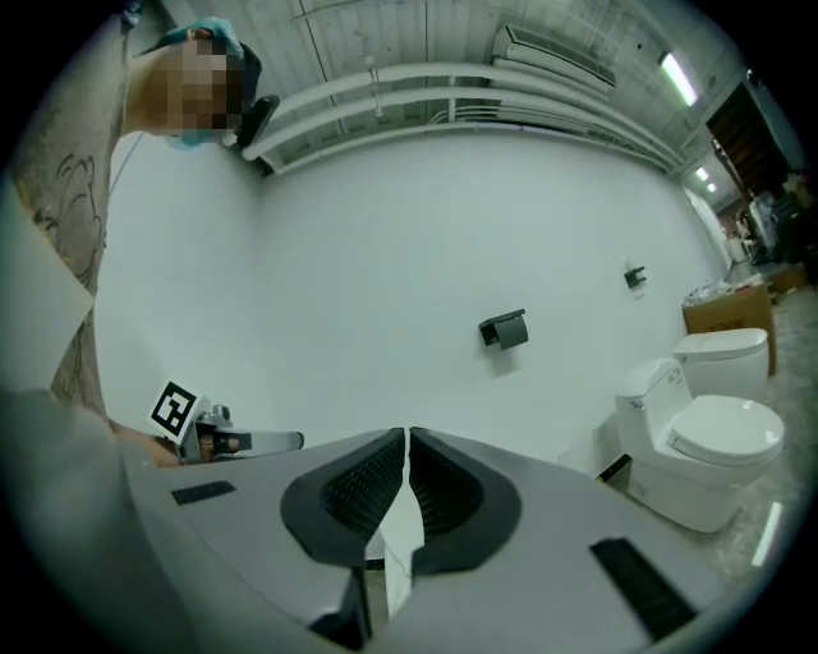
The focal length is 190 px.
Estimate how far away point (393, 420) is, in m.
0.752
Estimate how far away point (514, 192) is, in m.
0.925
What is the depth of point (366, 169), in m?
1.024
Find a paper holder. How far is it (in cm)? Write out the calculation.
Pixel: (505, 328)
Edge pixels: (500, 316), (510, 348)
Size in pixels = √((510 - 500)² + (348 - 316)²) = 34 px
Real size ≈ 12.8 cm
Depth = focal length · real size / size in pixels = 190 · 12.8 / 34 = 71.5 cm
